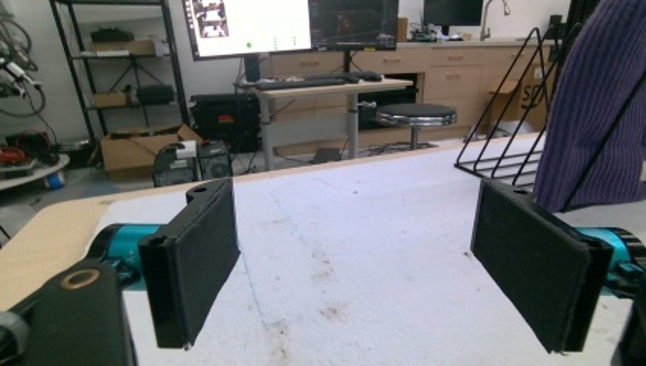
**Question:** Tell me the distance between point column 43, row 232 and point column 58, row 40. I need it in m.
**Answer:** Roughly 2.974 m.

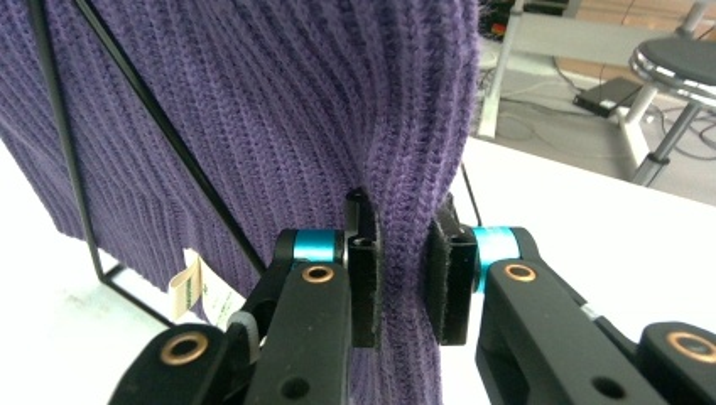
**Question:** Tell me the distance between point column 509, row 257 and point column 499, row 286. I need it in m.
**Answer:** Roughly 0.014 m.

